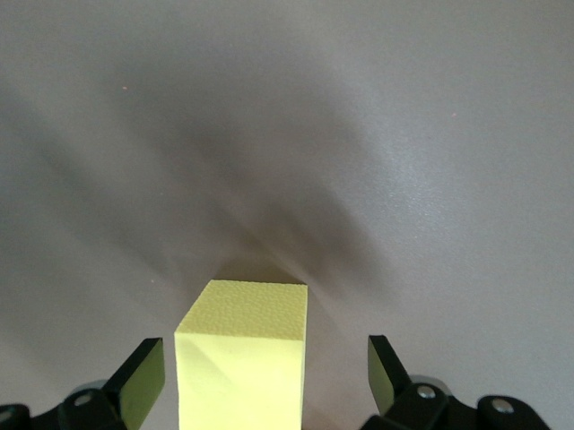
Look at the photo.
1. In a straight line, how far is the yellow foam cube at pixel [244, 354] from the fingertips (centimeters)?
1.2 centimeters.
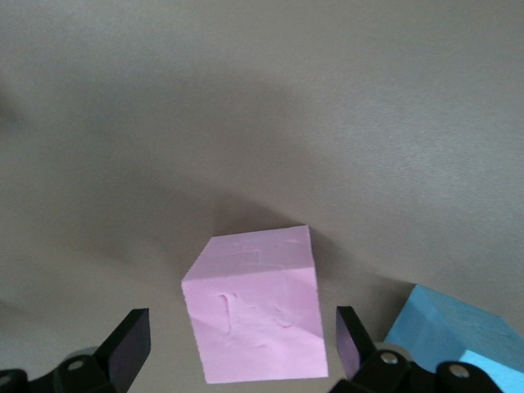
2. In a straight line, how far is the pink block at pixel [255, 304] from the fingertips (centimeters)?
2.4 centimeters.
